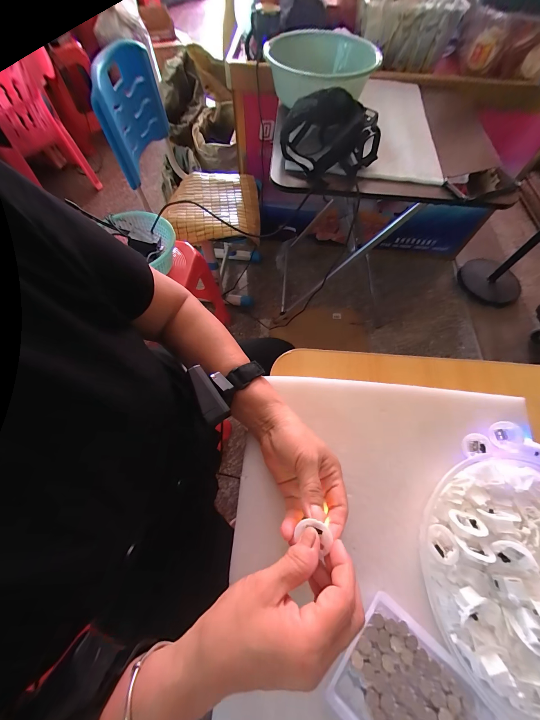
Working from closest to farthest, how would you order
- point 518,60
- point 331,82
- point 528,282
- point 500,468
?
point 500,468
point 331,82
point 518,60
point 528,282

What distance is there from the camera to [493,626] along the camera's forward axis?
243mm

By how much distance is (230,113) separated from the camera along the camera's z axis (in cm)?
131.8

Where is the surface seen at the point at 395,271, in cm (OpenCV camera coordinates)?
(66.0, -46.6, 137.3)

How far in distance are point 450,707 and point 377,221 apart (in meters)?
1.513

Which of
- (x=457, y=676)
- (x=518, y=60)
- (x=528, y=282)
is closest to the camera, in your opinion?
(x=457, y=676)

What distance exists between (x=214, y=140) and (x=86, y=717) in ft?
5.525

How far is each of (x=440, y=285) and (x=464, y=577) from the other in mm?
1441

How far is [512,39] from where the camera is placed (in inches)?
30.87

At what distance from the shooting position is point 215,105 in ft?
4.957

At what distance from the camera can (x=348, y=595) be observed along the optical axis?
0.185 m

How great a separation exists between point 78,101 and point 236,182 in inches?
68.65

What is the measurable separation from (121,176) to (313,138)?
74.91 inches

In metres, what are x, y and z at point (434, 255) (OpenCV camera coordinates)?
(0.886, -0.562, 1.408)

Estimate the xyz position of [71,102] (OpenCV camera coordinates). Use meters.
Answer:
(-1.363, -1.771, 1.794)

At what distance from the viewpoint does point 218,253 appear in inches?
56.21

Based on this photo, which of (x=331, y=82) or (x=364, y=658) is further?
(x=331, y=82)

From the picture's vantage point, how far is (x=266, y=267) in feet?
4.522

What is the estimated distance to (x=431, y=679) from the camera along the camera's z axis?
0.234m

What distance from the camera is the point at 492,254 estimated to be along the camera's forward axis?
5.362ft

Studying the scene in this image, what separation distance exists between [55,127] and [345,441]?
7.352ft

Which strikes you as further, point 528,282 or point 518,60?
point 528,282

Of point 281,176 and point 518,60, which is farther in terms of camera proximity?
point 518,60
